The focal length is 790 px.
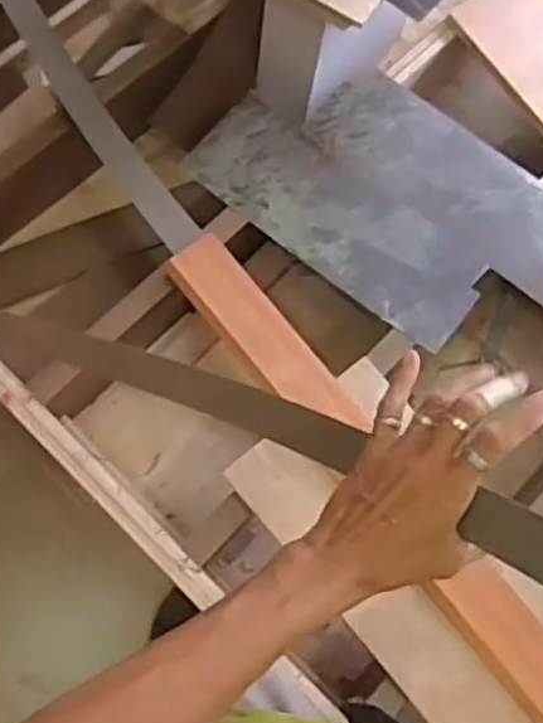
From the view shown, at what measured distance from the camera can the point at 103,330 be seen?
3.588 feet

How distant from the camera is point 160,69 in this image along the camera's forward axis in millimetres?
1230

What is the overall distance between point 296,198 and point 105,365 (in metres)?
0.495

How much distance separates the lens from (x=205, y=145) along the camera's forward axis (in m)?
1.201

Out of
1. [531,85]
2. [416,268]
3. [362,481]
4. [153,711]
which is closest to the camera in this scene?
[153,711]

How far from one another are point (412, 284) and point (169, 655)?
0.811 metres

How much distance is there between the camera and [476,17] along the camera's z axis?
1.282 m

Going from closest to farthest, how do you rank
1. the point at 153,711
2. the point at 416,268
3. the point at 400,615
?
the point at 153,711, the point at 400,615, the point at 416,268

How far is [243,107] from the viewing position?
1.199m

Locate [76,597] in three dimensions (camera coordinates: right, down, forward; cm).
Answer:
(-35.4, 42.9, 141.8)

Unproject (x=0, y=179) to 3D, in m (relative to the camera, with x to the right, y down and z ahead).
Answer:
(-0.412, -0.277, 1.198)

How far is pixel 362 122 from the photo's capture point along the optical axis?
121.5 cm

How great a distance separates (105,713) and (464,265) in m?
0.907

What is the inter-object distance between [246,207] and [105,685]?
87.4cm

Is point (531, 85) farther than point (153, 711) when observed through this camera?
Yes

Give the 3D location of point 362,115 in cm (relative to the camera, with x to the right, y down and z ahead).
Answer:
(13.9, -37.8, 122.2)

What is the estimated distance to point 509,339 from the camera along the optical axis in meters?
1.331

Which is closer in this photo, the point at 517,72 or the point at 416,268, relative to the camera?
the point at 416,268

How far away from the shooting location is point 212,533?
1034 millimetres

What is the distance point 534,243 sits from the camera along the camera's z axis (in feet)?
3.827

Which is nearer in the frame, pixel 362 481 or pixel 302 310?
pixel 362 481

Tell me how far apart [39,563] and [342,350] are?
67.6 centimetres

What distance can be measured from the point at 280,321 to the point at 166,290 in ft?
0.578
